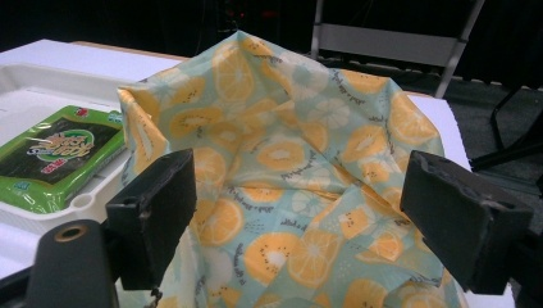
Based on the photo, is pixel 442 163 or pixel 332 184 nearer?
pixel 442 163

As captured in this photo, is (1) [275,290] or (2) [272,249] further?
(2) [272,249]

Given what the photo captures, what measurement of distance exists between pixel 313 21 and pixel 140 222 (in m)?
2.030

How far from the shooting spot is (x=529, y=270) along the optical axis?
6.1cm

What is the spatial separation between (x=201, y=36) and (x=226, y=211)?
1.569 metres

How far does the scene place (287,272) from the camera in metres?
0.190

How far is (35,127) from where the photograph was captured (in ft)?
0.985

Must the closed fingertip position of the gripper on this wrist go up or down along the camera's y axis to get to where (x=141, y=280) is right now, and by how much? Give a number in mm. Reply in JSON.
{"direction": "down", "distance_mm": 25}

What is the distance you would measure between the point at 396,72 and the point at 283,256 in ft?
7.030

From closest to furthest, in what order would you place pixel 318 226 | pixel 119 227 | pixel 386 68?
1. pixel 119 227
2. pixel 318 226
3. pixel 386 68

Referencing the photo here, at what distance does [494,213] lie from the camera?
0.206 ft

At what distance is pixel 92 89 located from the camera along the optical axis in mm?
388

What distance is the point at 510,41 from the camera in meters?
1.531

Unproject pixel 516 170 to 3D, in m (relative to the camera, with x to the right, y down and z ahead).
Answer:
(1.142, 0.076, 1.284)

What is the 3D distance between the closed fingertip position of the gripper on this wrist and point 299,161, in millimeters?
164

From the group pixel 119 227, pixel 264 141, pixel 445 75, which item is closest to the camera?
pixel 119 227

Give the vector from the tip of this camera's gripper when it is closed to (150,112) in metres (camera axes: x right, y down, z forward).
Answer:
(-0.090, -0.034, 0.074)

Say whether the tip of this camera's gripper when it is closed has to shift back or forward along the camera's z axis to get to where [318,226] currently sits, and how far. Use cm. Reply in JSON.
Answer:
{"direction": "forward", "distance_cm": 10.0}

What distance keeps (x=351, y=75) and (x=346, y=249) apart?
140 mm

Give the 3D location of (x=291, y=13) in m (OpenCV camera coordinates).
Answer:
(0.137, -0.950, 1.883)

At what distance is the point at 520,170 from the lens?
1.285m

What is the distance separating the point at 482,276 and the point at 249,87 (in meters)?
0.201

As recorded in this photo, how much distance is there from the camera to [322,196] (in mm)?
254

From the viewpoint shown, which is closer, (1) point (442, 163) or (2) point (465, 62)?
(1) point (442, 163)

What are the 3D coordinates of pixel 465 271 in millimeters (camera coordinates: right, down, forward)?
(50, 30, 71)

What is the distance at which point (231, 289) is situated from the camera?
198 millimetres

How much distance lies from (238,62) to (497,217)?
19.5 cm
